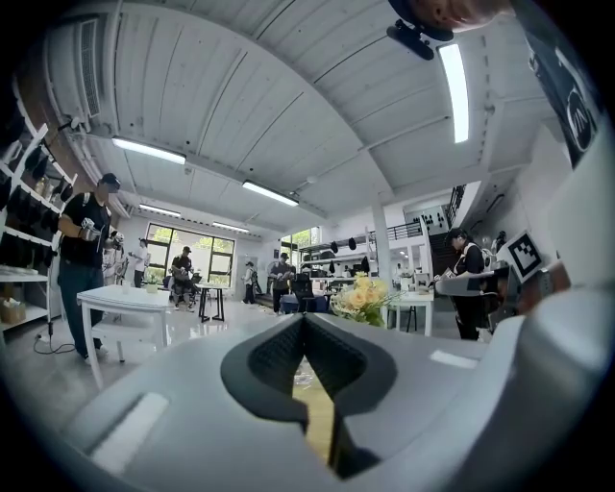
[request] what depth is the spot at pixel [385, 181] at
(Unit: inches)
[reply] 94
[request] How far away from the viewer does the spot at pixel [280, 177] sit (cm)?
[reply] 272
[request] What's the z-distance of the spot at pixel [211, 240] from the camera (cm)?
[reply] 481
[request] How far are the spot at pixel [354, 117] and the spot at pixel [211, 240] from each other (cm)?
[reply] 545
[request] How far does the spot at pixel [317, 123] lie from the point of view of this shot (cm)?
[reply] 160
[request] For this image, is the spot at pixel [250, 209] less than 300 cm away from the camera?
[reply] No
